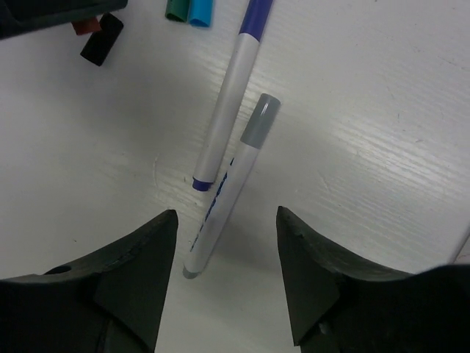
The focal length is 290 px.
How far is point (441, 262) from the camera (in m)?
0.168
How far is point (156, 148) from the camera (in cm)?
18.1
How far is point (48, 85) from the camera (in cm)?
18.4
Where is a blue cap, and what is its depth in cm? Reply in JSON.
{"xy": [200, 18], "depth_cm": 15.8}
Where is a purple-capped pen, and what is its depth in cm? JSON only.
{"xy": [245, 51], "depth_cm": 16.4}
